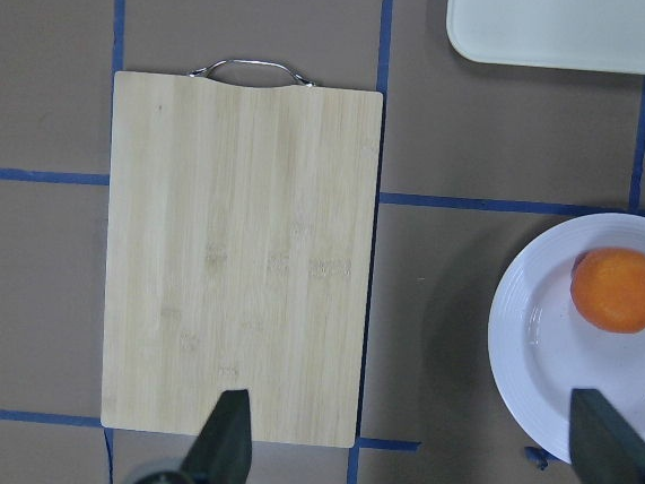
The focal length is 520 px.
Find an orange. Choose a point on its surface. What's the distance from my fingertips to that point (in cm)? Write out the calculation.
Where the fingertips would meet: pixel (404, 402), depth ~ 16.0 cm
Orange: pixel (618, 288), depth ~ 43.9 cm
Forward = object depth - fingertip depth = 43.9 - 16.0 = 27.9 cm
Right of the fingertips ~ 20.0 cm
Down from the fingertips ~ 0.6 cm
Total distance = sqrt(forward**2 + right**2 + down**2) = sqrt(27.9**2 + 20.0**2 + 0.6**2) = 34.3 cm
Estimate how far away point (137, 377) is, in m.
0.496
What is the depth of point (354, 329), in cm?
48.8
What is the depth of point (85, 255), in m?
0.495
